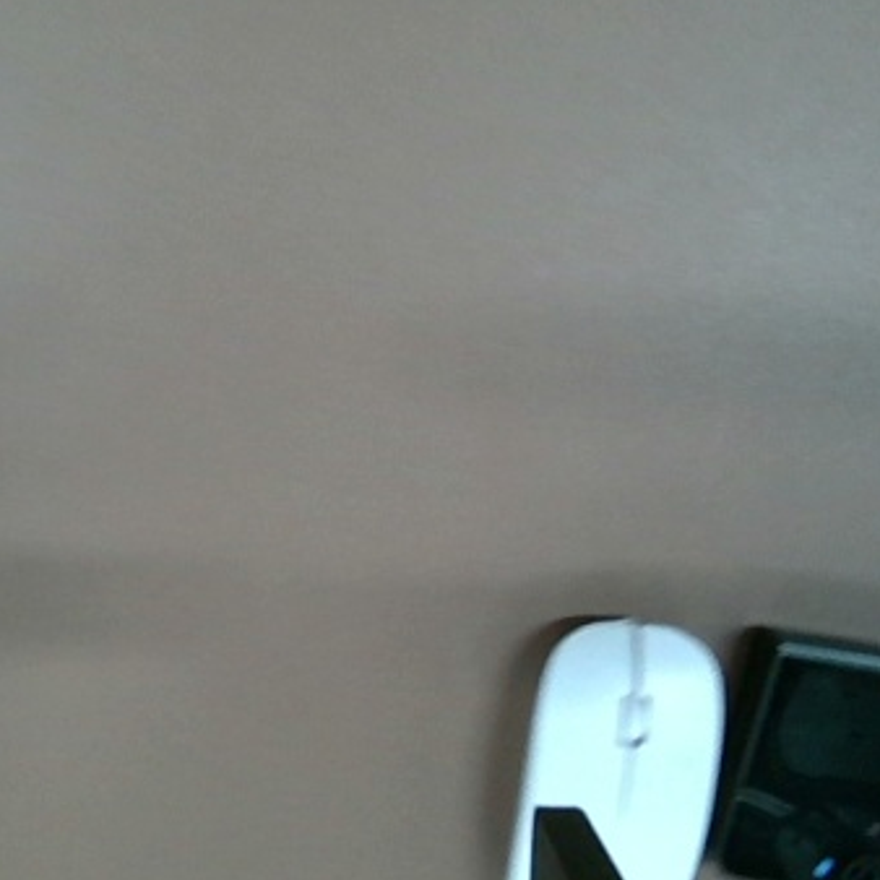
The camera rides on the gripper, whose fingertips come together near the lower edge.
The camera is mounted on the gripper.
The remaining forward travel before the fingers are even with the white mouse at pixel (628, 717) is 14.0 centimetres.
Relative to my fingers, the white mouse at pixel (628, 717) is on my right.
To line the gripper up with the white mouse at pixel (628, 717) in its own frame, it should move 11.1 centimetres to the right and 2.2 centimetres down.
